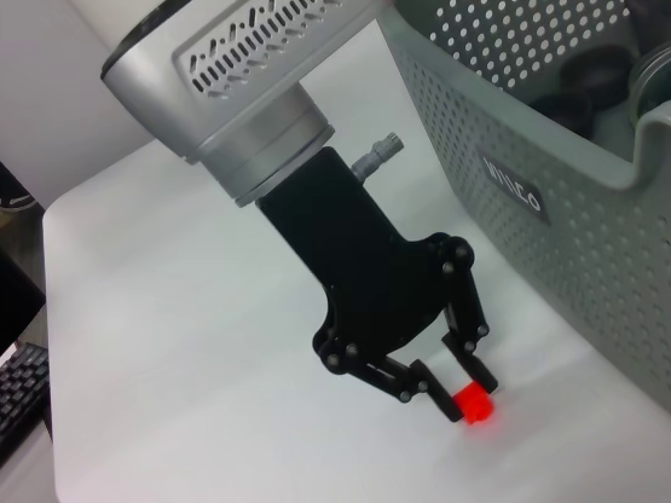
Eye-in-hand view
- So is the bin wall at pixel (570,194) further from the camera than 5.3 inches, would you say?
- yes
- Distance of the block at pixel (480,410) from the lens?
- 13.9 inches
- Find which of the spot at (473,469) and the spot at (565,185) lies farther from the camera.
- the spot at (473,469)
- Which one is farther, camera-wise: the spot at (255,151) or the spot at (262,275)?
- the spot at (262,275)
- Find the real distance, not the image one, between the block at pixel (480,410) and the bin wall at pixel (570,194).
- 5.3 inches
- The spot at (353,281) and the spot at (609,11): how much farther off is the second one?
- 7.5 inches
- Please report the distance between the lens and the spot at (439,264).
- 12.0 inches
